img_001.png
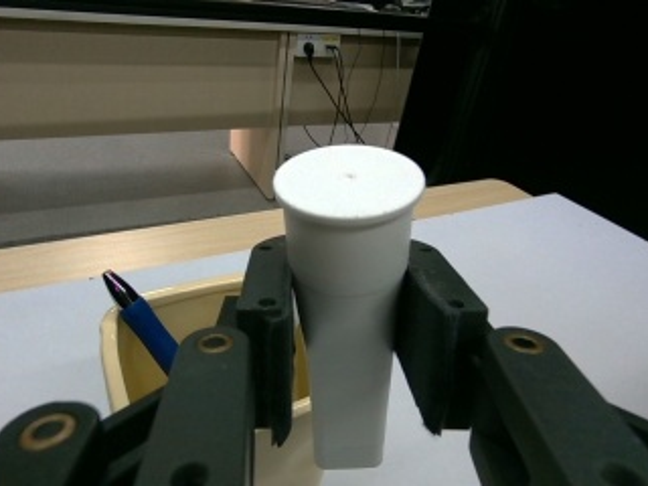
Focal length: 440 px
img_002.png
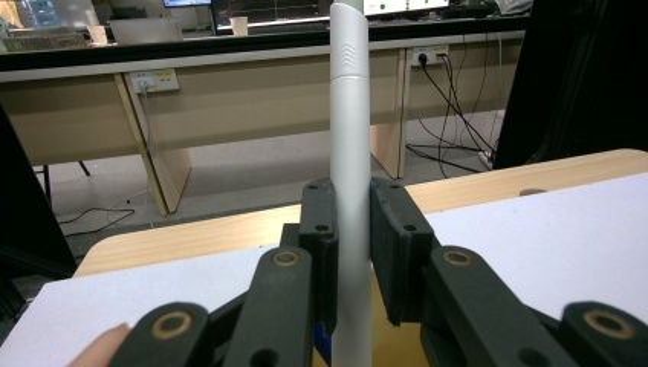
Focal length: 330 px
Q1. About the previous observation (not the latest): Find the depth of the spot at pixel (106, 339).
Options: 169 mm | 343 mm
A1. 169 mm

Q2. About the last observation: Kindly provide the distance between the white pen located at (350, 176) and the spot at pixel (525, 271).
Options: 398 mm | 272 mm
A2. 272 mm

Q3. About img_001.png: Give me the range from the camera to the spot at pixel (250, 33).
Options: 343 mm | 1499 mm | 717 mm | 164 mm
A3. 1499 mm

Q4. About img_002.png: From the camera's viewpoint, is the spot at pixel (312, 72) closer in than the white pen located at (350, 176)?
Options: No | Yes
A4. No

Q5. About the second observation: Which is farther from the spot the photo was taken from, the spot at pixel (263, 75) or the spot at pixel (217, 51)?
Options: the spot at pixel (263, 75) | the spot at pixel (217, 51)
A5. the spot at pixel (263, 75)

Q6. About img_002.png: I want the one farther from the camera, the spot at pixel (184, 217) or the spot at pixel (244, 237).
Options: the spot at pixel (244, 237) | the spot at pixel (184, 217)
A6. the spot at pixel (184, 217)

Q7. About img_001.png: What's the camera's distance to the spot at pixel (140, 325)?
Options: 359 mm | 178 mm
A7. 178 mm

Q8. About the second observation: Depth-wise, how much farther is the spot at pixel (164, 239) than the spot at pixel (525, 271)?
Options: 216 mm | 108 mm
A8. 108 mm

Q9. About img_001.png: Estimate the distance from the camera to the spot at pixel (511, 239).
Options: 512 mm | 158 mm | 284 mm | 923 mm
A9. 512 mm

